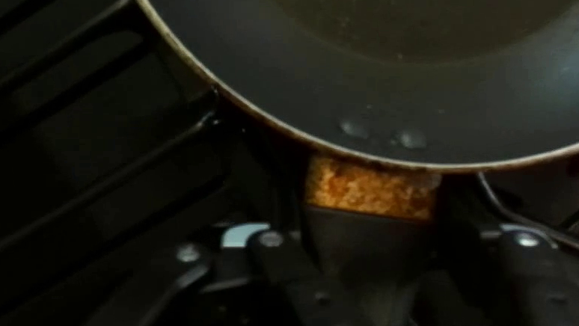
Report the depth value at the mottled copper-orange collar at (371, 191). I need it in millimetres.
162 millimetres
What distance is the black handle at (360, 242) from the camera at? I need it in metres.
0.16 metres
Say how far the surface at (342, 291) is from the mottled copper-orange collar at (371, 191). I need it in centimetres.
7 centimetres
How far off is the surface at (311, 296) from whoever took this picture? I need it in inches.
4 inches
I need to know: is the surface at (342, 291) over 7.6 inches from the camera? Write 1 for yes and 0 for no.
0
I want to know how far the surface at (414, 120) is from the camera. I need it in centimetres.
17 centimetres
